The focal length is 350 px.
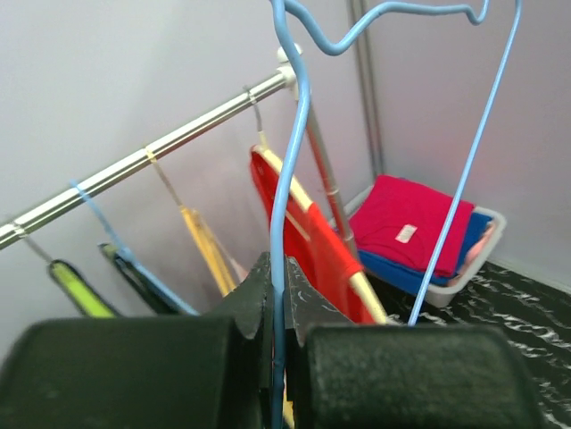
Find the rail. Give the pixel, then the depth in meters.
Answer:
(132, 164), 0.331 meters

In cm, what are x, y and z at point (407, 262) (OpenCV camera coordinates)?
(24.9, 9.2, 71.6)

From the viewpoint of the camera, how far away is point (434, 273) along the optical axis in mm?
682

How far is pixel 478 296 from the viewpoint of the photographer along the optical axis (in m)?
0.721

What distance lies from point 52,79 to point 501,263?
90.3 centimetres

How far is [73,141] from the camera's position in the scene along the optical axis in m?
0.509

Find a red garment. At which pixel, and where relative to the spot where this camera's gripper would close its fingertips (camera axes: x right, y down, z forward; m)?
(314, 246), offset (0.031, 0.011, 0.220)

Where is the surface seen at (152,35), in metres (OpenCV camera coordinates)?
(-0.207, -0.280, 0.530)

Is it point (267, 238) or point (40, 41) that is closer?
point (40, 41)

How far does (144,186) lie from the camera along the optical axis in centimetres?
59.1

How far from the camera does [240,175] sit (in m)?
0.707

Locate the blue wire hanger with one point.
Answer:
(293, 134)

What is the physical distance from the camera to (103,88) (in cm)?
51.1

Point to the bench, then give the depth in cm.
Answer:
(526, 304), 68.0 cm

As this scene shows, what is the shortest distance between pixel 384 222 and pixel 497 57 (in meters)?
0.383

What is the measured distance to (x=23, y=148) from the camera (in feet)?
1.557

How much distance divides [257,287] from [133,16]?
1.824 ft

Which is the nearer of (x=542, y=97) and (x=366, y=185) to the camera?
(x=542, y=97)

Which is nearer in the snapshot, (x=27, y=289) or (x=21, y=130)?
(x=21, y=130)

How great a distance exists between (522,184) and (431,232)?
20.0 cm

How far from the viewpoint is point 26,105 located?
1.516ft
